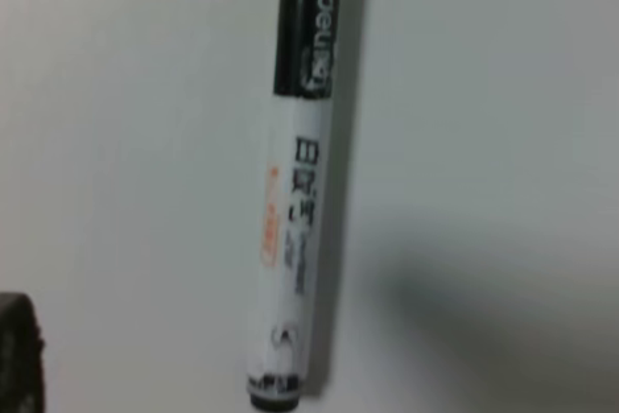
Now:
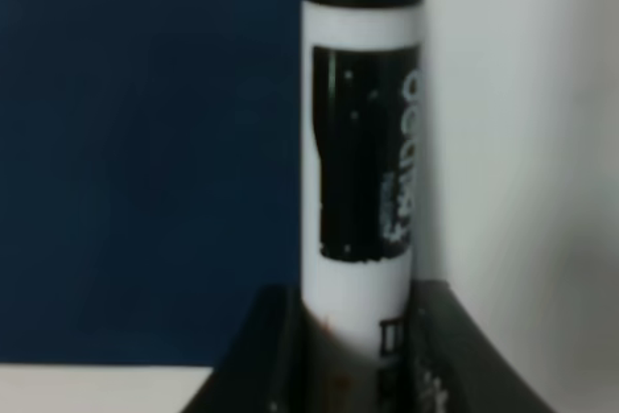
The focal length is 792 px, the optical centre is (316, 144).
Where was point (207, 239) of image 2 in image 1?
out of view
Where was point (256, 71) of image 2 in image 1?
out of view
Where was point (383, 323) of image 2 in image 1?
moved
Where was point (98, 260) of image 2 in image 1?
out of view
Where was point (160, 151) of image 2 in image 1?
out of view
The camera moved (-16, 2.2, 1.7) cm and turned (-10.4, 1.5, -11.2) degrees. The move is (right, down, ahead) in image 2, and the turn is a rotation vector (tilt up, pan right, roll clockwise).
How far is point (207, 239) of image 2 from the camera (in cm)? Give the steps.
In image 1: out of view, so can't triangulate
Estimated depth ≈ 21.7 cm
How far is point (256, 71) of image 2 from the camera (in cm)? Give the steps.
In image 1: out of view, so can't triangulate
Estimated depth ≈ 19.9 cm
